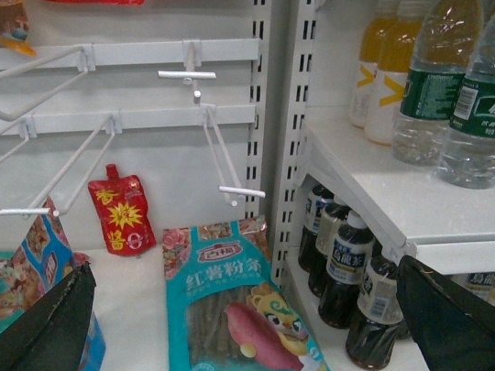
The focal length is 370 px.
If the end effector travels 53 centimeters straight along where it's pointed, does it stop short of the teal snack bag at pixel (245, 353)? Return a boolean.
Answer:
false
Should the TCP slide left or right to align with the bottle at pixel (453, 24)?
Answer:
right
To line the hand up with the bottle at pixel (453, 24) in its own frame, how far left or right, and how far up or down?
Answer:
right 25.4 centimeters, up 3.2 centimeters
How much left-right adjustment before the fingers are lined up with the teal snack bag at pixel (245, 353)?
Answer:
right 3.8 centimeters
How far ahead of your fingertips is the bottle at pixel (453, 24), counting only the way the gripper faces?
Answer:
35.1 centimeters
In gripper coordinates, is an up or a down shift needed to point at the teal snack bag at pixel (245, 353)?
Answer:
down
